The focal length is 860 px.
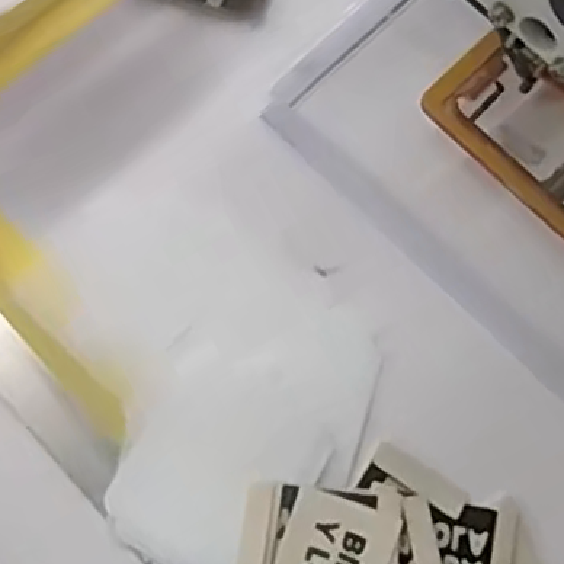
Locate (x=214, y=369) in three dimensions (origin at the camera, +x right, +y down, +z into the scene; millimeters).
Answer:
(-24, 30, 305)

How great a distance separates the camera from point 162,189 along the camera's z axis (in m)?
0.32

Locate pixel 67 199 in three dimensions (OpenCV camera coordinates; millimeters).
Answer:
(-79, -30, 315)

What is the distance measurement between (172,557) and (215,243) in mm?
107

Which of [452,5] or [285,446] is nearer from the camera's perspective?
[285,446]

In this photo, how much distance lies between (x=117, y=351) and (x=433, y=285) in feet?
0.39

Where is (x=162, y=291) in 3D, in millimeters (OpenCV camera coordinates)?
(-43, 3, 310)

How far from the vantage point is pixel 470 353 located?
0.32m

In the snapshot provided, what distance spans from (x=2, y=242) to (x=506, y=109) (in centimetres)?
19.9

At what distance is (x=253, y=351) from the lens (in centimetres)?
30.8

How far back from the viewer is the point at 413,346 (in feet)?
1.03

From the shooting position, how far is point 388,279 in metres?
0.32

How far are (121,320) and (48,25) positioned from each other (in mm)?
123

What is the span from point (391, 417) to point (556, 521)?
0.209 ft

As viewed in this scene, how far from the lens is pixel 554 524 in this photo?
0.988 feet

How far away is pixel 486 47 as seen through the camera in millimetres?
314

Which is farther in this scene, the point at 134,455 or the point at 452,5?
the point at 452,5

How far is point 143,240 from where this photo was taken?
0.31 m

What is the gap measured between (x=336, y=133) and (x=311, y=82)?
2.3 centimetres

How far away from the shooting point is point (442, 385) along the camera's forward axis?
0.31 metres
